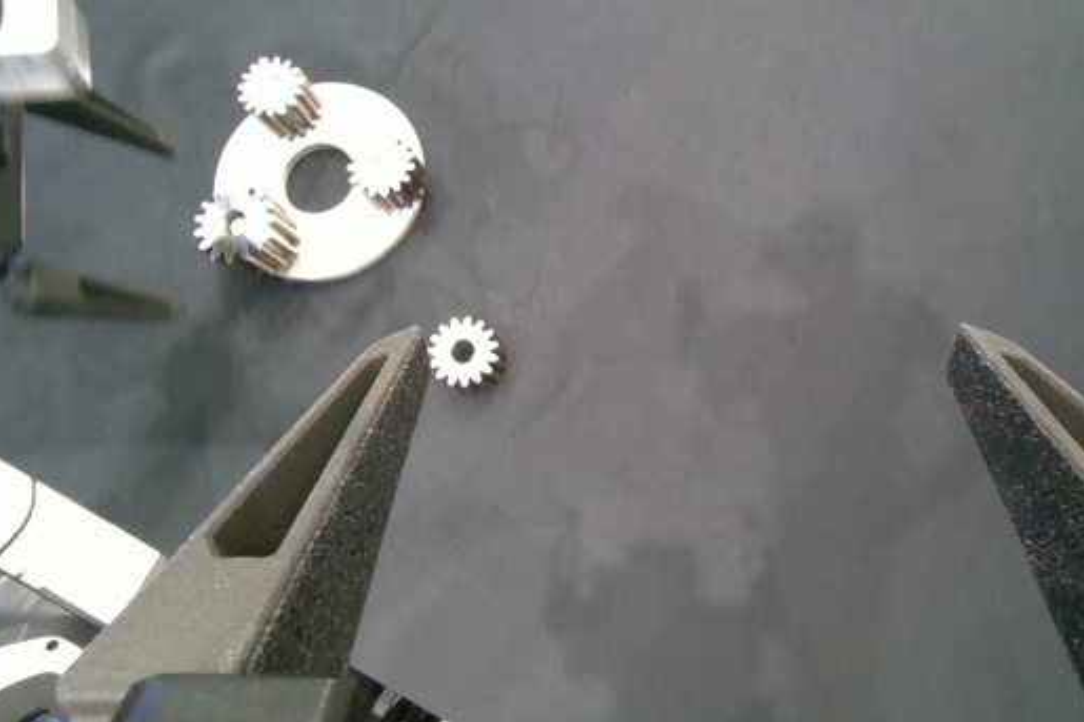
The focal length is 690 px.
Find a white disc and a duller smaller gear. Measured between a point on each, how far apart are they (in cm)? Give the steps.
White disc: pixel (352, 232), depth ≈ 43.7 cm
Duller smaller gear: pixel (390, 171), depth ≈ 41.2 cm
Gap in the image plane ≈ 4.6 cm
Depth gap = 43.7 - 41.2 = 2.5 cm
Total distance = sqrt(gap in the image plane^2 + depth gap^2) = sqrt(4.6^2 + 2.5^2) = 5.2 cm
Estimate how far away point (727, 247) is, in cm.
43.1
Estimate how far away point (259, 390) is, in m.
0.427
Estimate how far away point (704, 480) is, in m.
0.405
